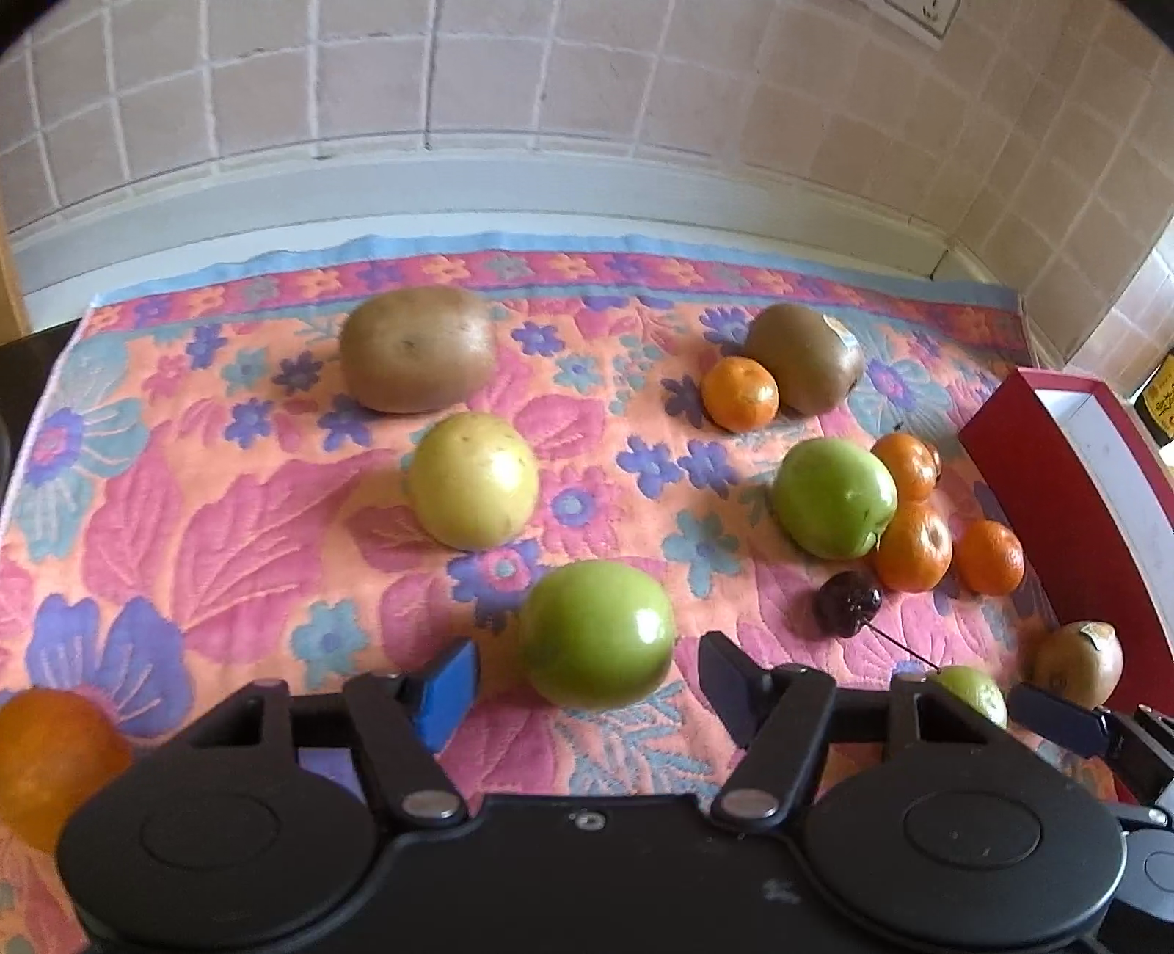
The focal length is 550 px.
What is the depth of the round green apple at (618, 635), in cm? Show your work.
Actual size ≈ 4.7 cm
Edge pixels: (517, 635), (676, 635)
Size in the image = 676 − 517 = 159 px
Depth = focal length × actual size / size in the image = 550 × 4.7 / 159 = 16.3 cm
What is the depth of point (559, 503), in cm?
21.7
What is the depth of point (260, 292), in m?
0.25
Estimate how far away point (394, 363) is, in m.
0.19
